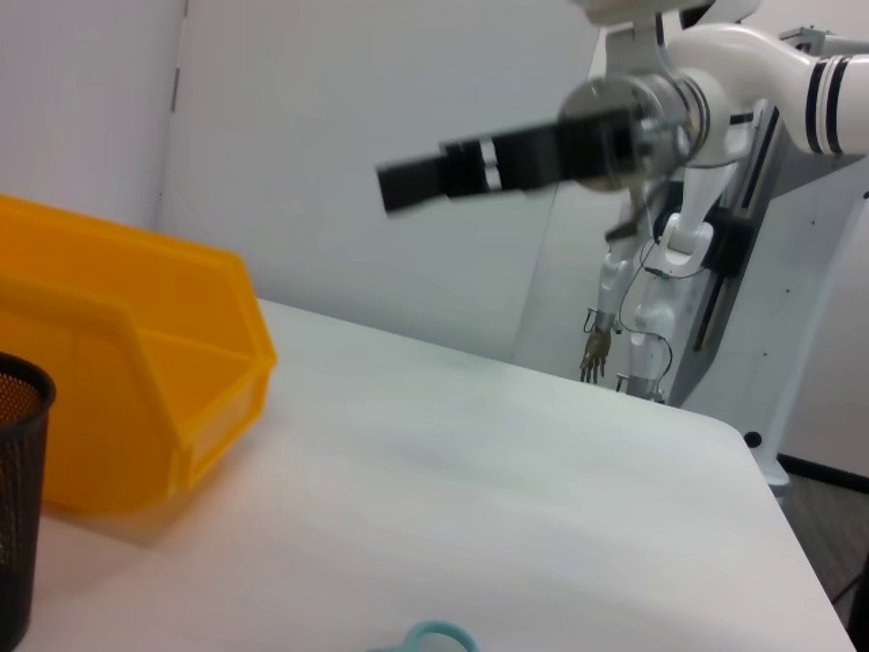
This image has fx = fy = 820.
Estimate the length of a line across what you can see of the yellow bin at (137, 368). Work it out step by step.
Actual span ≈ 17.5 cm
Opposite edges: (77, 517), (150, 233)
Span in pixels = √((150 - 77)² + (517 - 233)²) = 293 px
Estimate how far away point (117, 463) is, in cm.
40.3
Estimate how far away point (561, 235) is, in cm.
267.9
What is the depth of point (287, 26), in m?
0.805
